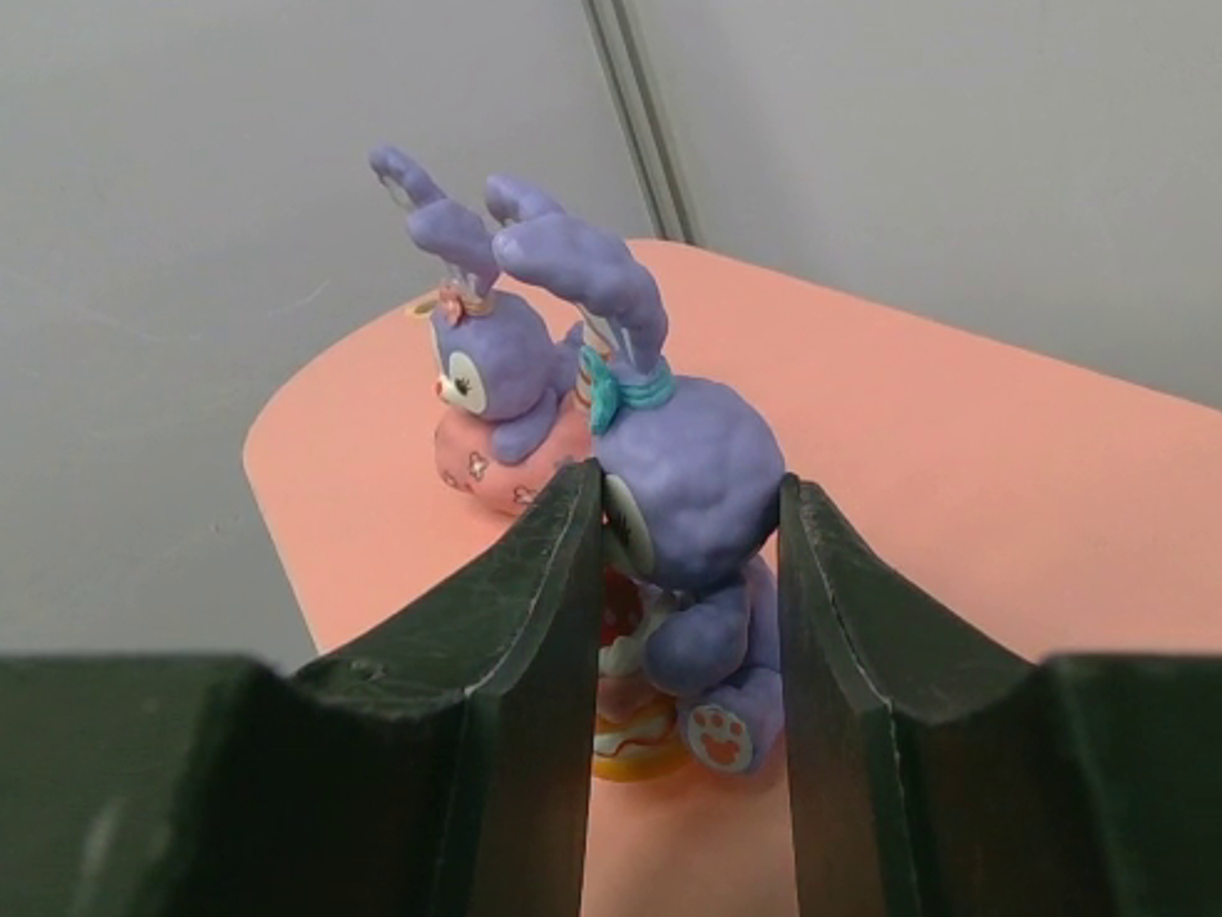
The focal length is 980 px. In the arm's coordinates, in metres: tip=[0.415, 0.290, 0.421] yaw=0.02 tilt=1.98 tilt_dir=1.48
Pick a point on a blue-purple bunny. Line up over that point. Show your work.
Blue-purple bunny: at (686, 473)
Where the gripper would land: (690, 501)
Gap right in the image ≈ 0.003 m
Gap up in the image ≈ -0.011 m (as if seen from straight overhead; perspective puts the point's pixel above the landing spot)
Image right, in the arm's axes = (cos(yaw), sin(yaw)) = (cos(0.02), sin(0.02)) = (1.000, 0.020)
Image up, in the arm's axes = (-sin(yaw), cos(yaw)) = (-0.020, 1.000)
Move = gap right × image right + gap up × image up = 0.003 × (1.000, 0.020) + (-0.011) × (-0.020, 1.000) = (0.003, -0.011) m
Target = tip + move = (0.415, 0.290) + (0.003, -0.011) = (0.418, 0.279) m
Distance to move = √(0.003² + (-0.011)²) = 0.011 m
Lined up before moving (within 0.02 m)? 0.011 < 0.02, so yes
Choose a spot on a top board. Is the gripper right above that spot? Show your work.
Top board: at (1079, 510)
Where the gripper would land: (690, 501)
Gap right in the image ≈ 0.068 m
Gap up in the image ≈ 0.036 m
Image right, in the arm's axes = (cos(yaw), sin(yaw)) = (cos(0.02), sin(0.02)) = (1.000, 0.020)
Image up, in the arm's axes = (-sin(yaw), cos(yaw)) = (-0.020, 1.000)
Move = gap right × image right + gap up × image up = 0.068 × (1.000, 0.020) + 0.036 × (-0.020, 1.000) = (0.067, 0.037) m
Target = tip + move = (0.415, 0.290) + (0.067, 0.037) = (0.482, 0.327) m
Distance to move = √(0.067² + 0.037²) = 0.077 m
Lined up (within 0.02 m)? 0.077 ≥ 0.02, so no
